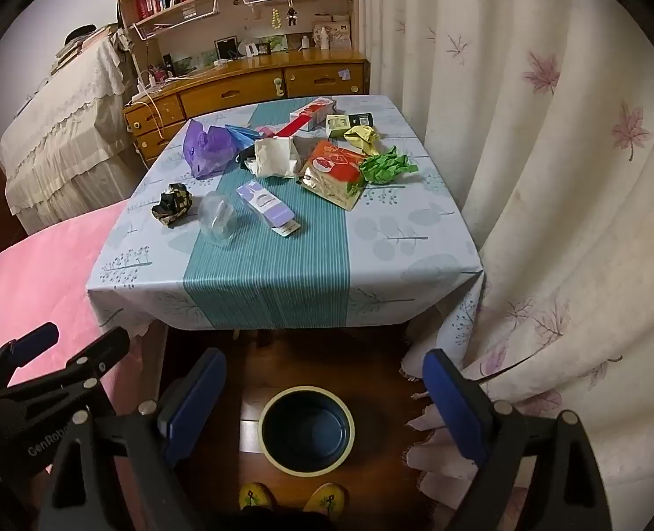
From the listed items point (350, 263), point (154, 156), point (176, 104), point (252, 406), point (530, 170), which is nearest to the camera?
point (530, 170)

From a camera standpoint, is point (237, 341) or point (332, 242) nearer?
point (332, 242)

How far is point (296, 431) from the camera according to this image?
73.1 centimetres

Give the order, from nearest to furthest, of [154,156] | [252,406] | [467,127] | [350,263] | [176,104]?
[350,263], [467,127], [252,406], [176,104], [154,156]

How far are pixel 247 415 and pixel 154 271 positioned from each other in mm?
660

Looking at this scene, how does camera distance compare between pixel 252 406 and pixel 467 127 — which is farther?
pixel 252 406

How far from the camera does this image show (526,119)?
8.96 inches

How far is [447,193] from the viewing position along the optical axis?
0.409 m

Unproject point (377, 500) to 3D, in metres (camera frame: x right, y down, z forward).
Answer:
(0.160, 0.728, 0.587)

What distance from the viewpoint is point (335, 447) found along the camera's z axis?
700 millimetres

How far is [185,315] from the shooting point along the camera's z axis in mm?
392

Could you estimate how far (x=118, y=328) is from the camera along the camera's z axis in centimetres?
12.0

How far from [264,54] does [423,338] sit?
152.5 centimetres

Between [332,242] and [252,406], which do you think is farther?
[252,406]

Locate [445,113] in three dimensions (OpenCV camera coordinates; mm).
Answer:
(223, -289, 412)

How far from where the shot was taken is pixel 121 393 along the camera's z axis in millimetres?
417

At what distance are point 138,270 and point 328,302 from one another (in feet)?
0.986

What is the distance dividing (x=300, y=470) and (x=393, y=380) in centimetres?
44.1

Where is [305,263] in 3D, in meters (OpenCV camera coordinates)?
(-0.027, -0.002, 0.336)

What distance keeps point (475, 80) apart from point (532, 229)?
0.260 m

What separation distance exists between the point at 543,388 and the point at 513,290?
0.523ft

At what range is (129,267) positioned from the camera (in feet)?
1.157

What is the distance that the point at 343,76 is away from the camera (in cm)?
91.8
